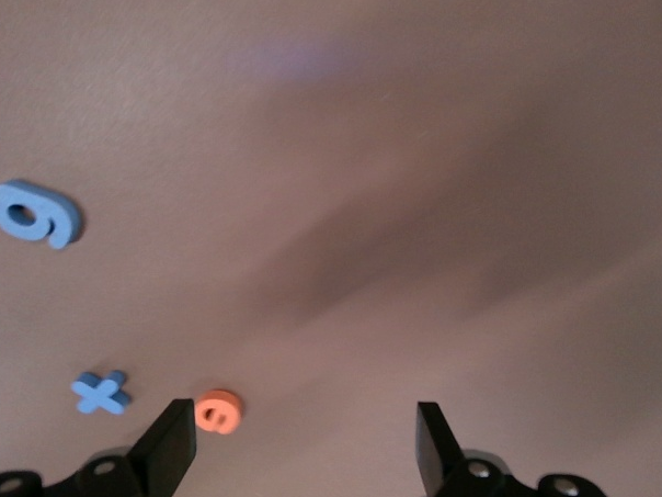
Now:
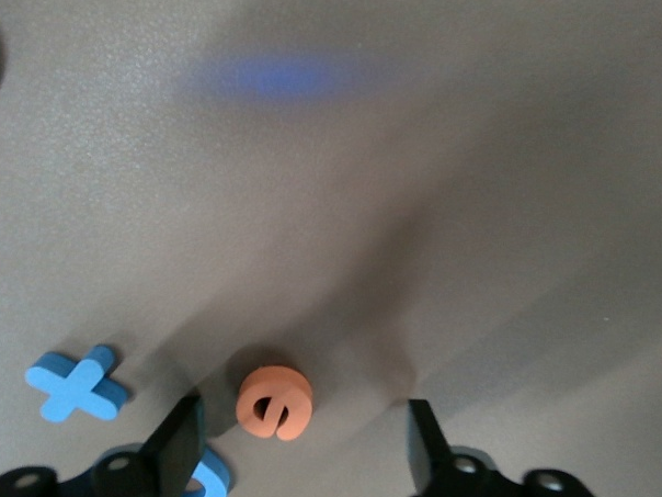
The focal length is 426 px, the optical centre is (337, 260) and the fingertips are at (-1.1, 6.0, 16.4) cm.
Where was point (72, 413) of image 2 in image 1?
[96, 408]
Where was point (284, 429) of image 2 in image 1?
[222, 427]
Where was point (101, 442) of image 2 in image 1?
[111, 428]
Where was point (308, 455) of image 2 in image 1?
[237, 444]
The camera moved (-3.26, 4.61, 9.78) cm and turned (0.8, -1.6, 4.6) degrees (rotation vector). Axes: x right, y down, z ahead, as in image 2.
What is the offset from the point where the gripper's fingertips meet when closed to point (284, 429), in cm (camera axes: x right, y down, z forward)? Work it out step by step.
Match in image 1: (222, 427)
Lens distortion: small
Without the rotation = (222, 427) rotated by (-0.8, 1.6, -4.6) degrees = (248, 441)
Parallax in x = 248 − 284 = -36 px
Pixels from centre = 248 − 337 = -89 px
Depth = (focal length × move right − pixels from centre × move ahead) ÷ parallax = (426 × (-3.26) − (-89) × 9.78) ÷ (-36) = (-1388.76 − (-870.42)) ÷ (-36) = -518.34 ÷ (-36) = 14.4 cm
Right of the camera = (x − centre x) × depth ÷ focal length = (284 − 337) × 14.4 ÷ 426 = -1.8 cm
Down from the camera = (y − centre y) × depth ÷ focal length = (429 − 260) × 14.4 ÷ 426 = 5.7 cm
Offset = (right, down, depth) − fingertips = (-1.8, 5.7, 14.4) − (-1.1, 6.0, 16.4) = (-0.7, -0.3, -2.0) cm
Would closing now pinch that exact spot? yes
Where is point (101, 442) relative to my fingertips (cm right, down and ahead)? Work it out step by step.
Match in image 1: (111, 428)
Lens distortion: small
Without the rotation = (111, 428) rotated by (-0.8, 1.6, -4.6) degrees = (139, 450)
Parallax in x = 139 − 101 = 38 px
Pixels from centre = 139 − 337 = -198 px
Depth = (focal length × move right − pixels from centre × move ahead) ÷ parallax = (426 × (-3.26) − (-198) × 9.78) ÷ 38 = (-1388.76 − (-1936.44)) ÷ 38 = 547.68 ÷ 38 = 14.4 cm
Right of the camera = (x − centre x) × depth ÷ focal length = (101 − 337) × 14.4 ÷ 426 = -8.0 cm
Down from the camera = (y − centre y) × depth ÷ focal length = (442 − 260) × 14.4 ÷ 426 = 6.2 cm
Offset = (right, down, depth) − fingertips = (-8.0, 6.2, 14.4) − (-1.1, 6.0, 16.4) = (-6.9, 0.2, -2.0) cm
Would closing now pinch that exact spot? no
